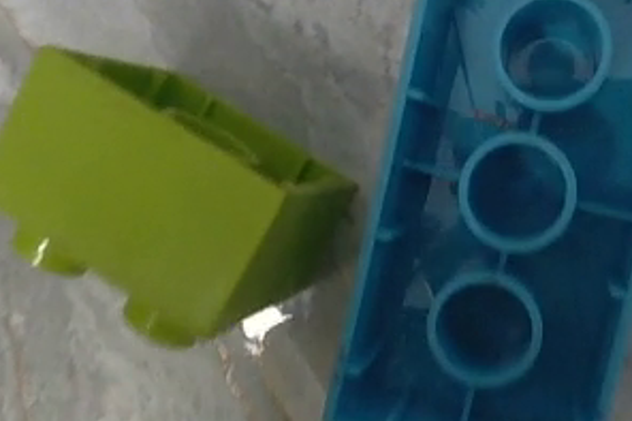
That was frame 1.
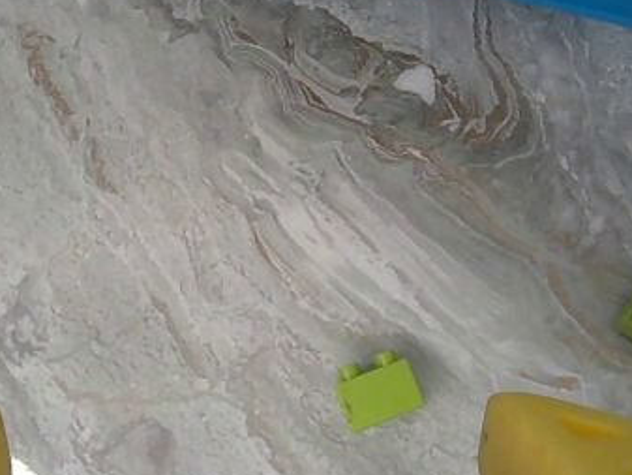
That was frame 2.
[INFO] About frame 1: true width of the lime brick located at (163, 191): 4.2 centimeters
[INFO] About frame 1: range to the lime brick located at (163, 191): 8.8 centimeters
